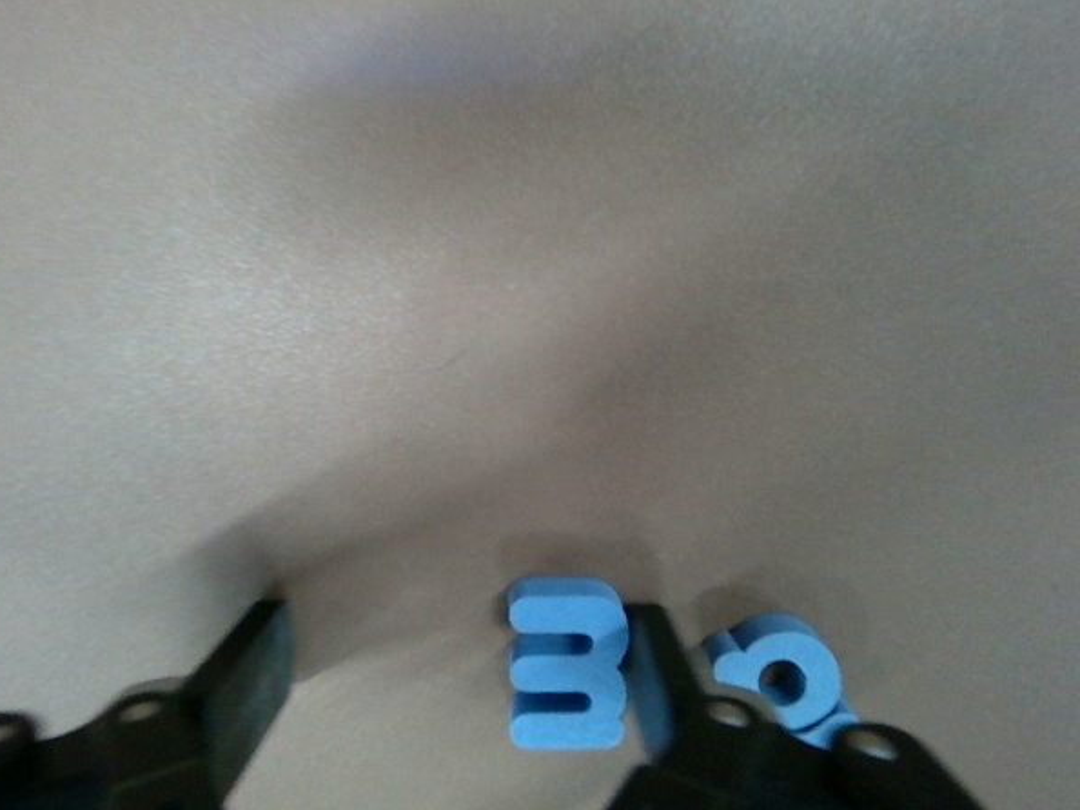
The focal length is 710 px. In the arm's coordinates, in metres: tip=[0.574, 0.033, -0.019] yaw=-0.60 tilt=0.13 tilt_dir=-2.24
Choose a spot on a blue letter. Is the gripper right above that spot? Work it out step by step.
Blue letter: at (563, 683)
Spot straight below the gripper: (460, 647)
Offset right in the picture ≈ 0.022 m
Offset up in the picture ≈ 0.003 m
Picture right, in the arm's axes = (cos(yaw), sin(yaw)) = (cos(-0.60), sin(-0.60)) = (0.825, -0.565)
Picture up, in the arm's axes = (-sin(yaw), cos(yaw)) = (0.565, 0.825)
Move = offset right × picture right + offset up × picture up = 0.022 × (0.825, -0.565) + 0.003 × (0.565, 0.825) = (0.020, -0.010) m
Target = tip + move = (0.574, 0.033) + (0.020, -0.010) = (0.594, 0.023) m
Distance to move = √(0.020² + (-0.010)²) = 0.022 m
Lined up (within 0.02 m)? 0.022 ≥ 0.02, so no
